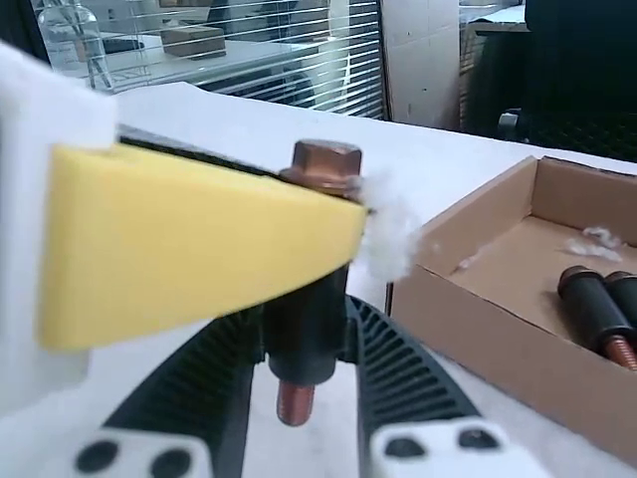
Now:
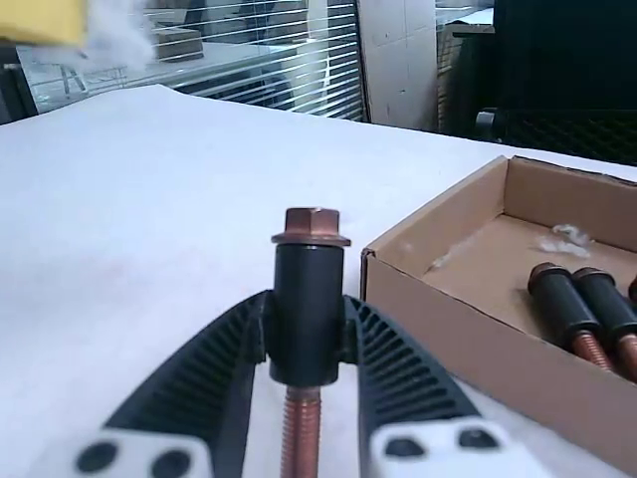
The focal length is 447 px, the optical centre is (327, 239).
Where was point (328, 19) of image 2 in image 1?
[350, 17]
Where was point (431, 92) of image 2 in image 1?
[453, 90]
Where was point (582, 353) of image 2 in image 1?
[616, 358]
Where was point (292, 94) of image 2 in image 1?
[312, 92]
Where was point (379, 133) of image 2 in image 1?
[401, 132]
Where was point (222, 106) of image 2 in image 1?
[244, 103]
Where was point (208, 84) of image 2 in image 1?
[229, 81]
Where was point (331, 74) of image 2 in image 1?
[352, 72]
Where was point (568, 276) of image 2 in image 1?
[601, 280]
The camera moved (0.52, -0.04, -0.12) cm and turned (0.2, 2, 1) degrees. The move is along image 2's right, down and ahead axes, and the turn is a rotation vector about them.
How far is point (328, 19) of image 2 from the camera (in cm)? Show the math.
Same point in image 1: (350, 17)
Lens distortion: small
With the camera's turn undone = (350, 17) rotated by (-0.2, -2, -1) degrees = (331, 19)
Parallax in x = 331 - 328 = 3 px, too small to triangulate
Depth ≈ 103.2 cm
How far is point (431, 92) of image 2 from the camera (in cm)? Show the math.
Same point in image 1: (453, 90)
Lens distortion: small
With the camera's turn undone = (453, 90) rotated by (-0.2, -2, -1) degrees = (434, 91)
Parallax in x = 434 - 431 = 3 px, too small to triangulate
Depth ≈ 130.6 cm
